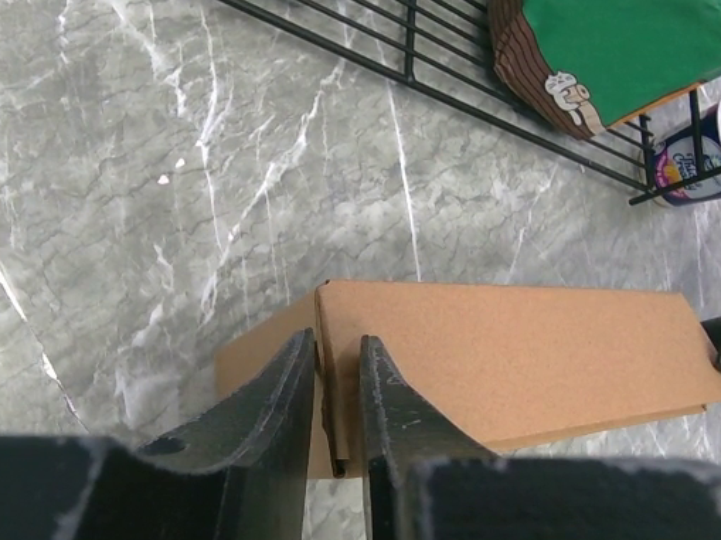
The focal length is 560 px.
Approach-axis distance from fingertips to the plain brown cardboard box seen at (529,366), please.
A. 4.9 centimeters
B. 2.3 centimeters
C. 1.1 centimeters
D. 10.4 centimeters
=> C
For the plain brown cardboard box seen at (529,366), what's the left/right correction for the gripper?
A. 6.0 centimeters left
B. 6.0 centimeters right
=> B
